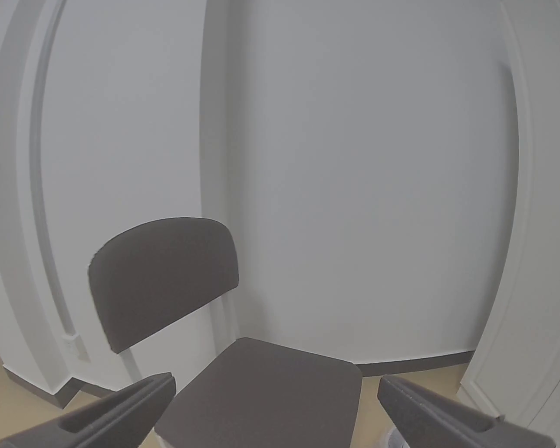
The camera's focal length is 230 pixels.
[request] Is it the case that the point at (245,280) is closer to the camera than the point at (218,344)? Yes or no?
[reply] no
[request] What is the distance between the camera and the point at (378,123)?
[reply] about 30.1 inches
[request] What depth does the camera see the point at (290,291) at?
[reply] about 33.7 inches
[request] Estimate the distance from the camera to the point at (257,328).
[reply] about 34.7 inches
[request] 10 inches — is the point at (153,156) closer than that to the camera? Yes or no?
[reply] no
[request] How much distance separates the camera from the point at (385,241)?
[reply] about 32.4 inches
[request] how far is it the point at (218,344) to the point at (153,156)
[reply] about 21.7 inches
